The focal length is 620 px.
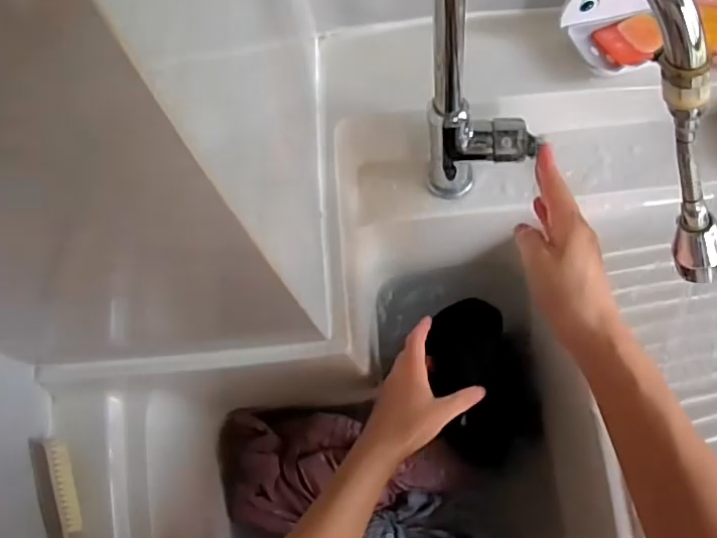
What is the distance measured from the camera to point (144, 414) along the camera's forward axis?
57.8 centimetres

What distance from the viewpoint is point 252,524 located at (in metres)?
0.647

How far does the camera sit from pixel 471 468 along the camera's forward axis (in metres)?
0.669

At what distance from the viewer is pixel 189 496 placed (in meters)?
0.592

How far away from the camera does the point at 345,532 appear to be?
472mm

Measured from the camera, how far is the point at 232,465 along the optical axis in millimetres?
675

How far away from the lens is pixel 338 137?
2.021ft

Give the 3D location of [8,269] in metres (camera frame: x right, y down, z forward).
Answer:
(-0.359, 0.002, 0.561)

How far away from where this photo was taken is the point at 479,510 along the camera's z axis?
2.130ft

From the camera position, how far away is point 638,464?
1.240ft
